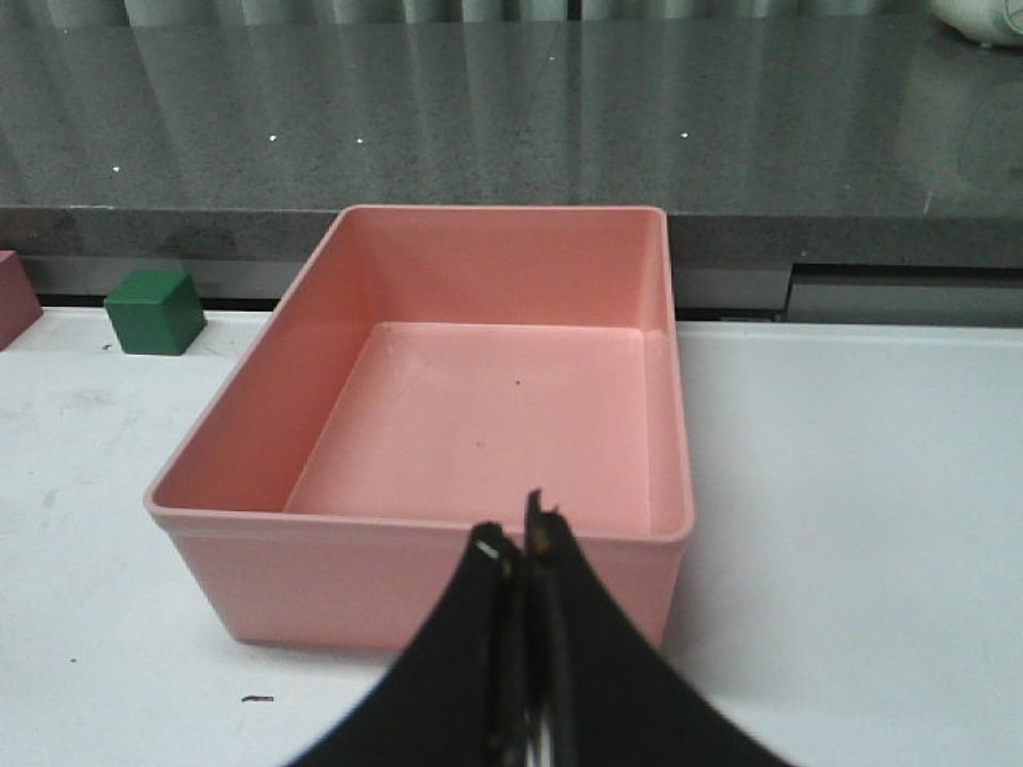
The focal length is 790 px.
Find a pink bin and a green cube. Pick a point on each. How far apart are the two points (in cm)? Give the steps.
Pink bin: pixel (456, 360), depth ≈ 60.2 cm
Green cube: pixel (154, 310), depth ≈ 60.9 cm
Difference across the image ≈ 23.6 cm
Depth difference = 60.9 − 60.2 = 0.7 cm
Distance = √(difference across the image² + depth difference²) = √(23.6² + 0.7²) = 23.6 cm
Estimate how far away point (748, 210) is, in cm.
59.2
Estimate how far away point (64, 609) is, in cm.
43.9
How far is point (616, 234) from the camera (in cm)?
58.2
